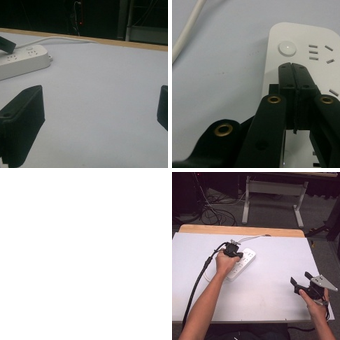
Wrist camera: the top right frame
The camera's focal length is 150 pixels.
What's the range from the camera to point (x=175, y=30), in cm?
17.7 centimetres.
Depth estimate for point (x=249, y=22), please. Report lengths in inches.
7.2 inches.
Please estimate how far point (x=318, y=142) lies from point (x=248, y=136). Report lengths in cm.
3.8 centimetres.
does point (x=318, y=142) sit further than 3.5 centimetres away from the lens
Yep.
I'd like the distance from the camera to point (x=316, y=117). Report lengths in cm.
7.2 centimetres.
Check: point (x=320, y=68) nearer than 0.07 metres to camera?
Nope.
